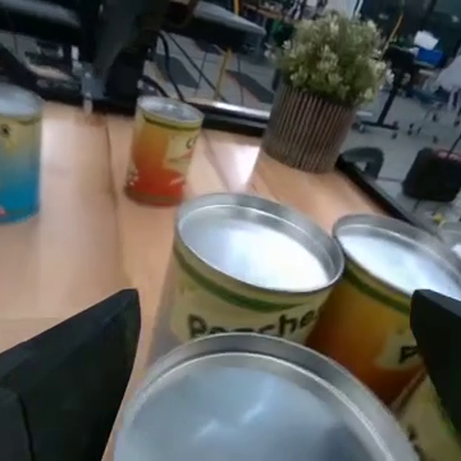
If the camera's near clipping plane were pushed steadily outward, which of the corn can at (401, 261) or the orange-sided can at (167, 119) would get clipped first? the corn can
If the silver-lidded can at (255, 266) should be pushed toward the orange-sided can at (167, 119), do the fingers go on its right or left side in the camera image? right
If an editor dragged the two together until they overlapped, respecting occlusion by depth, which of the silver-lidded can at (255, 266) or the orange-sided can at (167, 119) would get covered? the orange-sided can
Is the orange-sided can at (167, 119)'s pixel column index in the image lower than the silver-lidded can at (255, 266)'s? yes
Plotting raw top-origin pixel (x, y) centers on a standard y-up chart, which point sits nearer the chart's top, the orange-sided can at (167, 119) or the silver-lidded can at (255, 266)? the silver-lidded can
